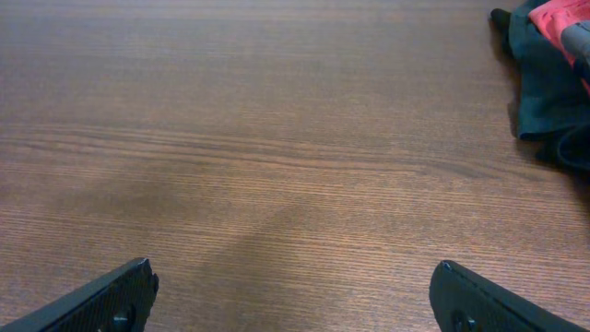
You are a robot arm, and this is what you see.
- Relative to my gripper, is the dark garment near x=554, y=111 on the left or the right?
- To center on the dark garment near x=554, y=111, the arm must translate right.
- What distance along the pointing axis separates the jaws from the dark garment near x=554, y=111 in centimeters?
- Along the gripper's pointing direction, the dark garment near x=554, y=111 lies ahead of the fingertips by 21.0 cm.
